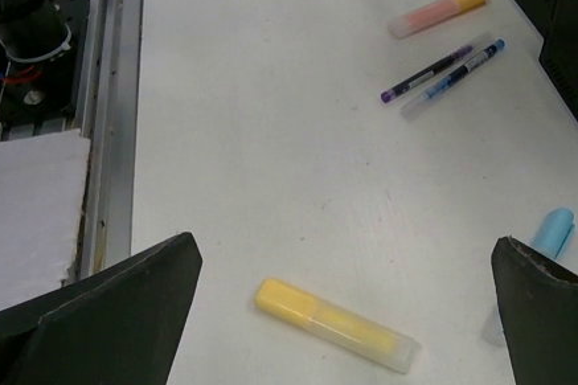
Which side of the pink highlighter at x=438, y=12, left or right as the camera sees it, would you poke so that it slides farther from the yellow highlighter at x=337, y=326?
Left.
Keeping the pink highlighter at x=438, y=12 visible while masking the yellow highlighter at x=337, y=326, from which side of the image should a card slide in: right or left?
Left.
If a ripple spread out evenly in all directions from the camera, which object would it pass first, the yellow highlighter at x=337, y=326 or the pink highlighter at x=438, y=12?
The yellow highlighter.
